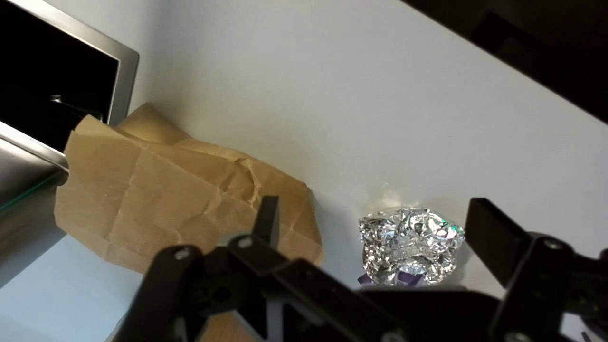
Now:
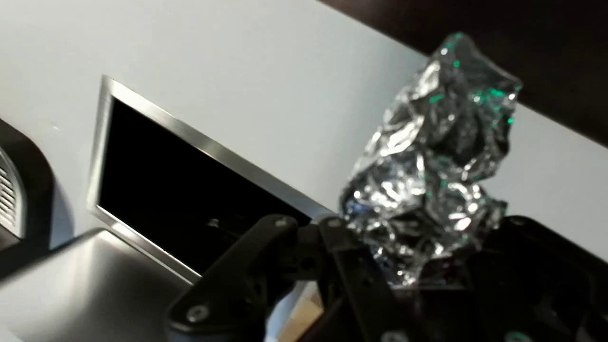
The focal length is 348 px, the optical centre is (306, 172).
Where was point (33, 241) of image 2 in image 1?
out of view
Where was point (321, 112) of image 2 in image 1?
out of view
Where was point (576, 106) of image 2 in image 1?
out of view
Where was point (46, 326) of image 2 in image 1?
out of view
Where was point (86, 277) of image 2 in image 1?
out of view
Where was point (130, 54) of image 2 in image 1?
out of view
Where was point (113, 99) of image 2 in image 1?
out of view
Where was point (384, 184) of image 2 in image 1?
moved
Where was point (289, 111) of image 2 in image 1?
out of view
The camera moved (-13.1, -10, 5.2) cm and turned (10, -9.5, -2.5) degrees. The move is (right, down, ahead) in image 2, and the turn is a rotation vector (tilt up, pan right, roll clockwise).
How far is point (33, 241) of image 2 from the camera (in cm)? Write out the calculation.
Same point in image 1: out of view, so can't triangulate
Depth by eye ≈ 47.1 cm
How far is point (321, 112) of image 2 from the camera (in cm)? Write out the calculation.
Same point in image 1: out of view, so can't triangulate
Depth by eye ≈ 29.5 cm
